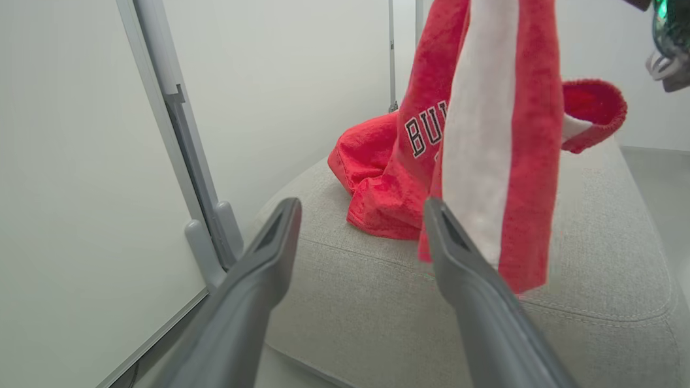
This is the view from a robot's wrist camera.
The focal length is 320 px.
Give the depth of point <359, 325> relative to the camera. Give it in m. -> 0.391 meters
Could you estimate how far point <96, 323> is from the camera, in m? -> 0.544 meters
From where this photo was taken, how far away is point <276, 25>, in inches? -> 31.0 inches
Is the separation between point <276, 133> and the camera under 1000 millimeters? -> yes
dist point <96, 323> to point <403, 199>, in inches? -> 21.6 inches
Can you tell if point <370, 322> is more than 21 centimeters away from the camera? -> yes
